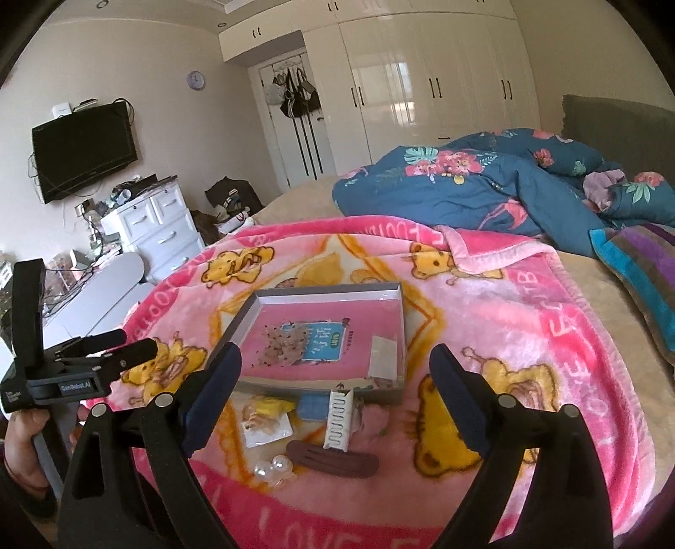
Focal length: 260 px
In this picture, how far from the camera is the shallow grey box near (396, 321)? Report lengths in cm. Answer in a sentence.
In camera coordinates, the shallow grey box near (396, 321) has a depth of 42.6cm.
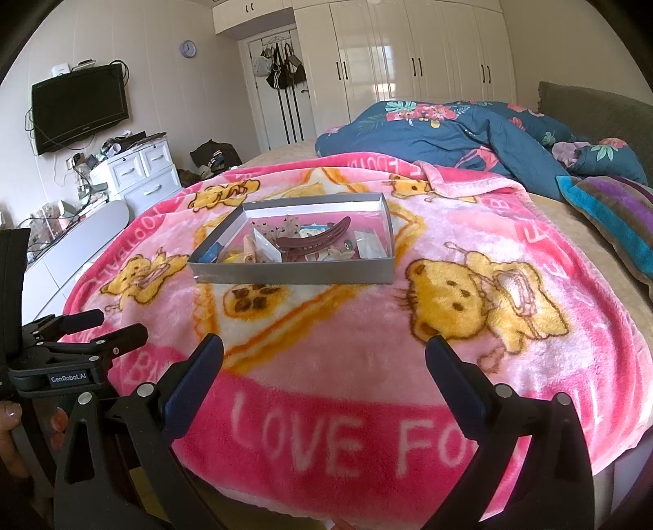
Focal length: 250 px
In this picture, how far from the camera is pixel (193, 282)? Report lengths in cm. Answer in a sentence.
In camera coordinates, pixel (193, 282) has a depth of 36.0cm.
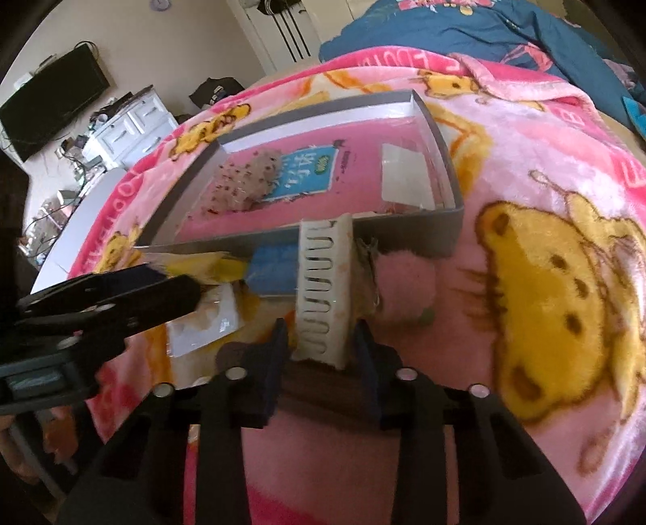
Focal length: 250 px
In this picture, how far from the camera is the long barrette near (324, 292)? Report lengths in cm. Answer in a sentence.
In camera coordinates, the long barrette near (324, 292) has a depth of 11.4cm.
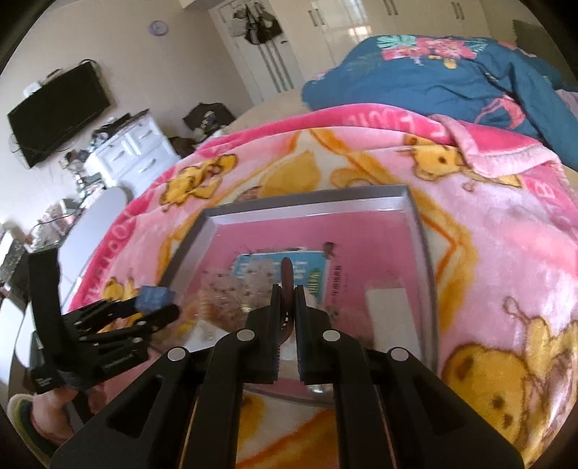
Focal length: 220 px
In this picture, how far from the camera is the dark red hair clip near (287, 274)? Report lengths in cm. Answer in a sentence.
In camera coordinates, the dark red hair clip near (287, 274) has a depth of 12.2cm.
